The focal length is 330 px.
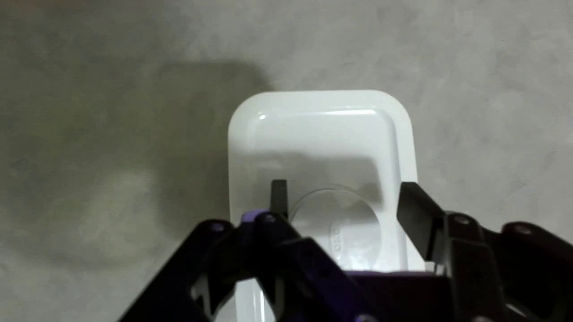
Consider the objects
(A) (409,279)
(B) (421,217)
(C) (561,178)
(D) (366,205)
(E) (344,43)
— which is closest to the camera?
(A) (409,279)

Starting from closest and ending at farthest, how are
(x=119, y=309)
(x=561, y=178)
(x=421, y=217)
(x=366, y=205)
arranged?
1. (x=421, y=217)
2. (x=366, y=205)
3. (x=119, y=309)
4. (x=561, y=178)

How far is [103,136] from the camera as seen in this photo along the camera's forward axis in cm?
31.7

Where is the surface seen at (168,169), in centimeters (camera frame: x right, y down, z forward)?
(-11.6, 0.7, 32.4)

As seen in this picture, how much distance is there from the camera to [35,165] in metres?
0.31

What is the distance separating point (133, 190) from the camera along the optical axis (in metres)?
0.32

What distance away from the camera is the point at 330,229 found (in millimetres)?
172

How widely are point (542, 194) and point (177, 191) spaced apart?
0.41 m

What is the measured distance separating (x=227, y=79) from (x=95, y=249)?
208mm

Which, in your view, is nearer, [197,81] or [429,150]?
[197,81]

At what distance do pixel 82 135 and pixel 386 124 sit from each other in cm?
28.3

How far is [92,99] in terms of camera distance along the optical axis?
318mm

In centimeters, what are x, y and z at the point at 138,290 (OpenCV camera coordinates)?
(-14.1, 12.3, 31.5)

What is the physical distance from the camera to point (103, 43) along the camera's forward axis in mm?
322

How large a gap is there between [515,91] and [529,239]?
1.149ft

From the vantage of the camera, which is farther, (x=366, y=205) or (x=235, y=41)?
(x=235, y=41)

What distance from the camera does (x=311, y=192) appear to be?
176mm

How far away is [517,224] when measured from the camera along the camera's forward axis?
0.393ft

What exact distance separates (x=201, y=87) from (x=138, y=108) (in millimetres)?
65

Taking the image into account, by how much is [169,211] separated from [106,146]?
0.285 feet

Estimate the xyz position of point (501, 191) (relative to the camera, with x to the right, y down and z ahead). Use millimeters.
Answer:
(246, 33, 377)

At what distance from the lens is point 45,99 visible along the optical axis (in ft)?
1.02
